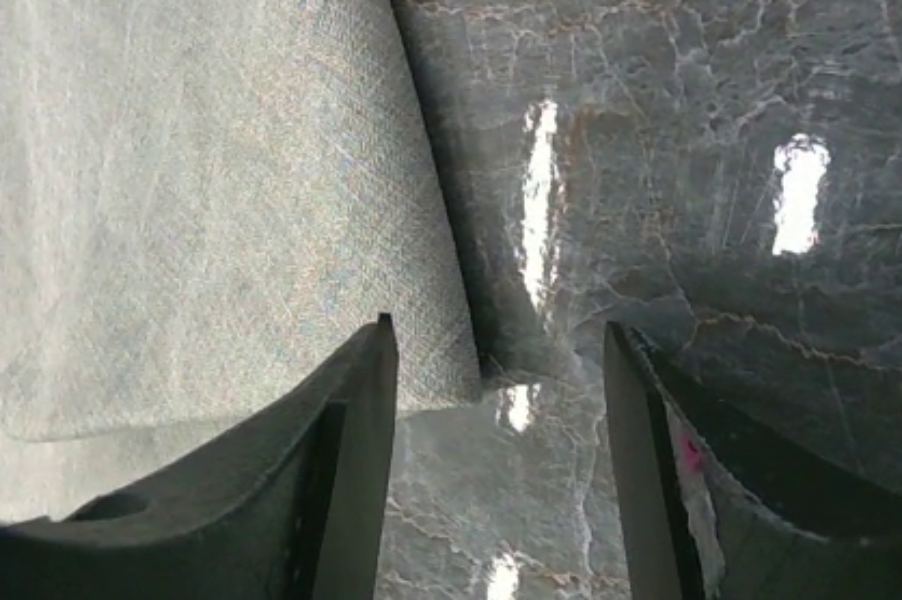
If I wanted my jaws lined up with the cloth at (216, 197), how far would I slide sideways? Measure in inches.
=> left by 3.0 in
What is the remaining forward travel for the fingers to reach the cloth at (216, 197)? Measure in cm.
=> ~7.4 cm
